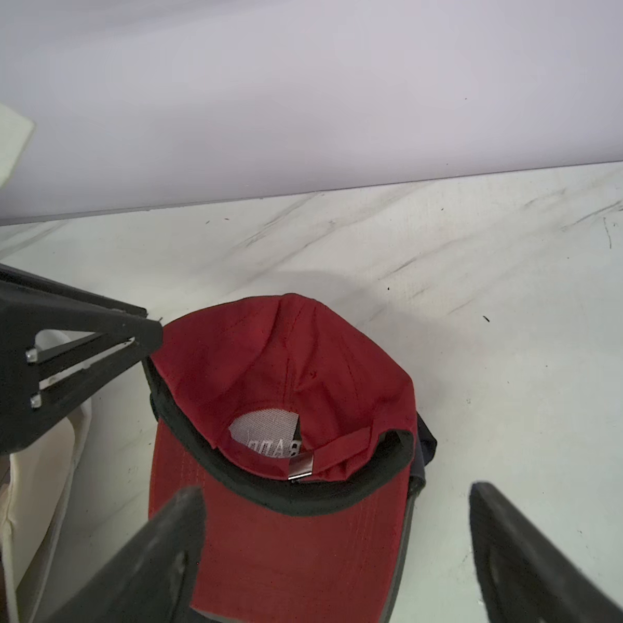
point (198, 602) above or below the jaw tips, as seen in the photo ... Below
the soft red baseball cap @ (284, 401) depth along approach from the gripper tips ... 18.1 centimeters
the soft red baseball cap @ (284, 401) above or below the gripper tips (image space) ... Above
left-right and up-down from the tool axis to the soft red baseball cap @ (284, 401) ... Left by 4.5 centimeters and down by 12.4 centimeters
